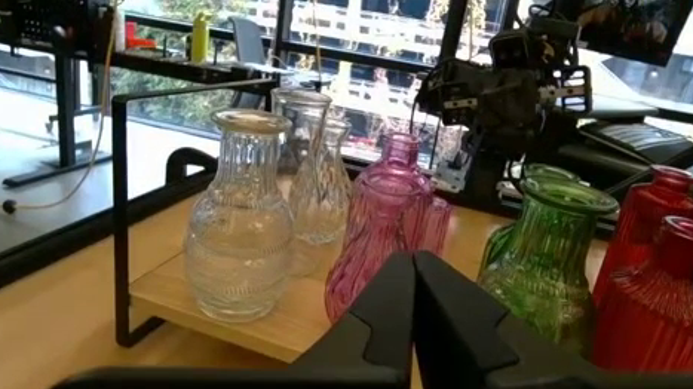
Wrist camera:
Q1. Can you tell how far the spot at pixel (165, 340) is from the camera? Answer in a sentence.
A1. Along the camera's viewing axis, the spot at pixel (165, 340) is 363 millimeters out.

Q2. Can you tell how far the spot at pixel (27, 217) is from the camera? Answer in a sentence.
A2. Along the camera's viewing axis, the spot at pixel (27, 217) is 2335 millimeters out.

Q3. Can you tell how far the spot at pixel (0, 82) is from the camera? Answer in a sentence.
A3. Along the camera's viewing axis, the spot at pixel (0, 82) is 3770 millimeters out.

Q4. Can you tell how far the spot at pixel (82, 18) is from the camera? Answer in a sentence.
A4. Along the camera's viewing axis, the spot at pixel (82, 18) is 2131 millimeters out.

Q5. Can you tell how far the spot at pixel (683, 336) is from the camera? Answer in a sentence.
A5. Along the camera's viewing axis, the spot at pixel (683, 336) is 241 millimeters out.

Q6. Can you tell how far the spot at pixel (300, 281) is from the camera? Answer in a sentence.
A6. Along the camera's viewing axis, the spot at pixel (300, 281) is 386 millimeters out.

